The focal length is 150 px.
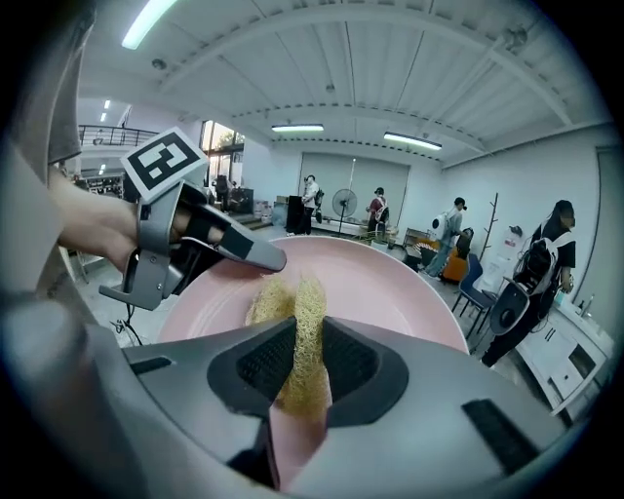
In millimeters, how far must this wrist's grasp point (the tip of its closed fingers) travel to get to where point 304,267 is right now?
78

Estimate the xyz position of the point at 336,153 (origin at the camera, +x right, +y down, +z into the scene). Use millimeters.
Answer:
(776, -2799, 4027)

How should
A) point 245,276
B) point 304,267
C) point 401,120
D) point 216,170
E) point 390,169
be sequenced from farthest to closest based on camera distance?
1. point 216,170
2. point 390,169
3. point 401,120
4. point 304,267
5. point 245,276

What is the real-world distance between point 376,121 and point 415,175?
213.6 centimetres

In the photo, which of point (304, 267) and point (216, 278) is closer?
point (216, 278)

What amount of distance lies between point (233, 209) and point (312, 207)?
281.9 cm

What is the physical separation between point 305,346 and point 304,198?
332.3cm

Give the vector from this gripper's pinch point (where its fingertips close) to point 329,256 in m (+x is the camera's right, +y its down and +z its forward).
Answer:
(0.030, -0.038, 0.084)

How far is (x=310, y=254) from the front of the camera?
18.6cm

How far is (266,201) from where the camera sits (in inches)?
193.11

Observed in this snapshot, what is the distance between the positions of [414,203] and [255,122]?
4780 mm

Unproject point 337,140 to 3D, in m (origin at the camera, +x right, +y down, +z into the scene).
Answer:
(0.794, -3.138, 3.841)

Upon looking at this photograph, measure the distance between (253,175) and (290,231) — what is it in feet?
9.030

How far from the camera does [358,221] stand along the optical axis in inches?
176.58

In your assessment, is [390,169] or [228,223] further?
[390,169]

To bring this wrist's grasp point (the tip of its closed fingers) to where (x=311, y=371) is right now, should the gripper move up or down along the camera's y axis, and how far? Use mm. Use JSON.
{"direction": "down", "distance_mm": 48}

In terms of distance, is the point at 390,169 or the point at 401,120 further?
the point at 390,169

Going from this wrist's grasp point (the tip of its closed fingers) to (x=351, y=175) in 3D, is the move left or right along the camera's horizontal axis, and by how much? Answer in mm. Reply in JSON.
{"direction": "right", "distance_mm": 1231}

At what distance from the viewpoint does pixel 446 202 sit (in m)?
3.328

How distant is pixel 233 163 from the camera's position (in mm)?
5252

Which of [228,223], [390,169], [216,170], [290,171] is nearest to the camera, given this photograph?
[228,223]

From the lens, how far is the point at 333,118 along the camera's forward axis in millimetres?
2614

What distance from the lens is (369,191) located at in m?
4.167

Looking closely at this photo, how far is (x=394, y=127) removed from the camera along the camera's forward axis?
240.0 centimetres

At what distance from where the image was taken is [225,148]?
16.819 feet

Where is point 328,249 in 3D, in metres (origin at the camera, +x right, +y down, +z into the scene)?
(0.022, 0.005, 0.189)

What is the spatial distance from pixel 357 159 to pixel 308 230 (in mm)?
2666
